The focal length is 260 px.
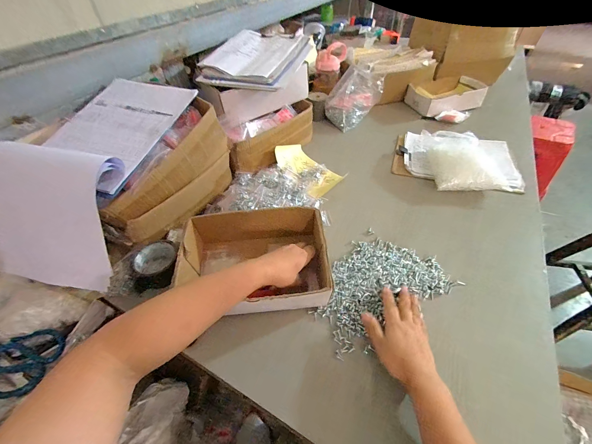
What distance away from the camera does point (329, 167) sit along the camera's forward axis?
0.791 meters

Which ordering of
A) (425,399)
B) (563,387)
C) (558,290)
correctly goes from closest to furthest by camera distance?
(425,399), (563,387), (558,290)

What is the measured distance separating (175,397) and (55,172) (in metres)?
0.600

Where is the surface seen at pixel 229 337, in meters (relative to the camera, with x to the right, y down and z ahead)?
(-0.117, 0.205, 0.457)

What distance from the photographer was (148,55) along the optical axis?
0.701 m

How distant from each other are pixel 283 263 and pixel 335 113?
72.9 centimetres

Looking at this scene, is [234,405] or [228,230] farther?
[234,405]

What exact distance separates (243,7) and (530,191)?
1107mm

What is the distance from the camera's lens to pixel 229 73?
2.306ft

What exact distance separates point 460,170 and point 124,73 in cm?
90.3

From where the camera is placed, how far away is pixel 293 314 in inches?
18.78

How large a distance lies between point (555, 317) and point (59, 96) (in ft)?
7.187

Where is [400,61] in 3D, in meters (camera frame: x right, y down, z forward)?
(0.409, -0.626, 1.007)

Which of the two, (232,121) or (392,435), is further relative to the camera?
(232,121)

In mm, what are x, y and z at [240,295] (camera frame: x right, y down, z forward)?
(-79, 106, 372)

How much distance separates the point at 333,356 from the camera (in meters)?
0.421

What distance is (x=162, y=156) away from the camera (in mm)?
496

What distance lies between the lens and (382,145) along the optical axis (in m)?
0.867

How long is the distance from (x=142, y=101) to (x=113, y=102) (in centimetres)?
6.0

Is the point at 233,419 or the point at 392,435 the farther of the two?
the point at 233,419

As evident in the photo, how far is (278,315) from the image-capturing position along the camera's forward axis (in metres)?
0.480

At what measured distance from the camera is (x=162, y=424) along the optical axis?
2.054 ft

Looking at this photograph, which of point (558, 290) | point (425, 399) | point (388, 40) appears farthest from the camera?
point (388, 40)
